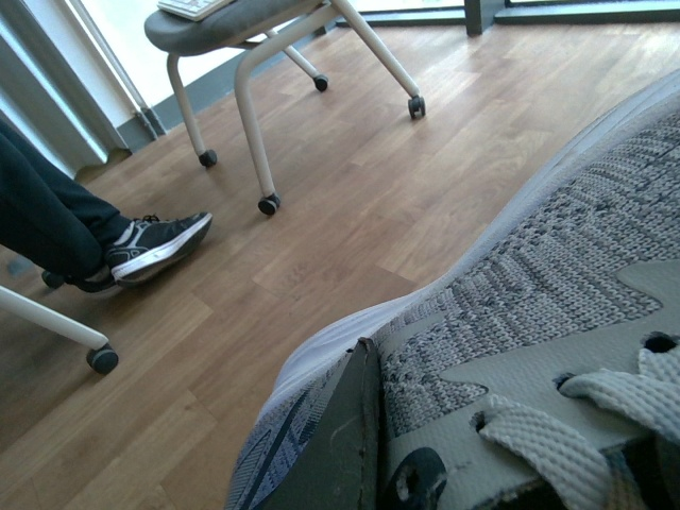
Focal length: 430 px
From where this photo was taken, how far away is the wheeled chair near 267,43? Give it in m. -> around 0.811 meters
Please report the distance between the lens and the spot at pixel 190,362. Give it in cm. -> around 81.7 centimeters
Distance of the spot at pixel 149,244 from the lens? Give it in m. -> around 0.942 meters
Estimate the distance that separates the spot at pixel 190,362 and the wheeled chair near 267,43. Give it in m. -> around 0.634 meters
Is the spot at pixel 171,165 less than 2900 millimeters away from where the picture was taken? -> yes
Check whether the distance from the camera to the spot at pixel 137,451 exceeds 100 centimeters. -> no
